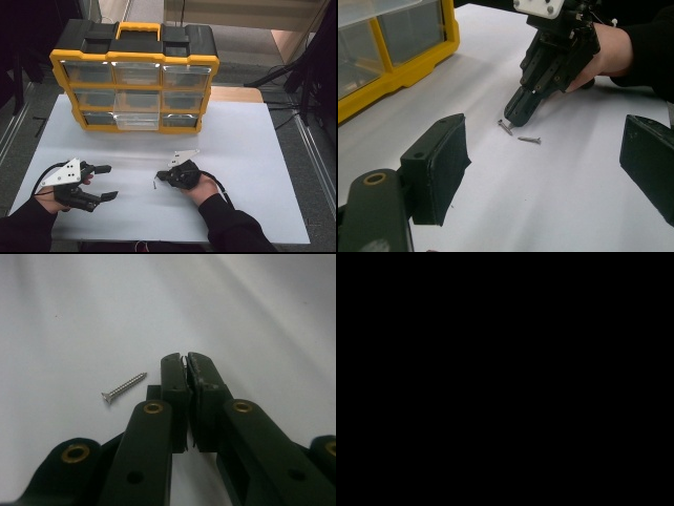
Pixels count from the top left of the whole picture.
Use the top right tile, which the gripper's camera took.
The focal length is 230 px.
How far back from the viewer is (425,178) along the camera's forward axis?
6.9 centimetres

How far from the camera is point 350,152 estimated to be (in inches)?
9.18

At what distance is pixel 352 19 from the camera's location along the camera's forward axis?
22.3 cm

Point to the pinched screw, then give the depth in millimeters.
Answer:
(504, 126), 262 millimeters

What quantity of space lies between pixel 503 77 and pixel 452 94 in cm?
8.4

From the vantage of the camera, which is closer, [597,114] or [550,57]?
[550,57]

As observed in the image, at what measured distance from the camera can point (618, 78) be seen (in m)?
0.31

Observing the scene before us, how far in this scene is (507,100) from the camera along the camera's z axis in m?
0.30

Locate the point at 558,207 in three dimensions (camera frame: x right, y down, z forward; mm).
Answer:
(46, 70, 192)

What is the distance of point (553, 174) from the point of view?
218mm

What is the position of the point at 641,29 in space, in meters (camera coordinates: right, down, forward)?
(0.174, -0.125, 0.281)

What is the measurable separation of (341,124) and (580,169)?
0.860 feet

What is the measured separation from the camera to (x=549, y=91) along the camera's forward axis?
253 mm

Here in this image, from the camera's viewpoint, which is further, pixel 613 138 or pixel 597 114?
pixel 597 114

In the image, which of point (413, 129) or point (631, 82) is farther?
point (631, 82)

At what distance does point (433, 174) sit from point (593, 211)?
6.45 inches

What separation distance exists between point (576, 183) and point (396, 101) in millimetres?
238

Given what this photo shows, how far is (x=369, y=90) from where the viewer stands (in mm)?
271
